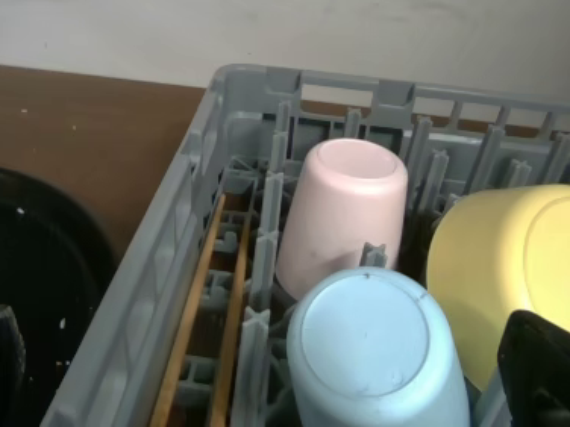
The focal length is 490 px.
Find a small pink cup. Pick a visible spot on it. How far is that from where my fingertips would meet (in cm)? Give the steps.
Where the fingertips would meet: at (252, 333), depth ~ 9.5 cm
Small pink cup: at (346, 209), depth ~ 25.8 cm
Forward = object depth - fingertip depth = 25.8 - 9.5 = 16.3 cm
Right of the fingertips ~ 4.9 cm
Down from the fingertips ~ -0.5 cm
Distance = sqrt(forward**2 + right**2 + down**2) = sqrt(16.3**2 + 4.9**2 + (-0.5)**2) = 17.0 cm
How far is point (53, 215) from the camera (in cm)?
37.0
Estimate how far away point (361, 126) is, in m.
0.44
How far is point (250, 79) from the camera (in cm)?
42.3
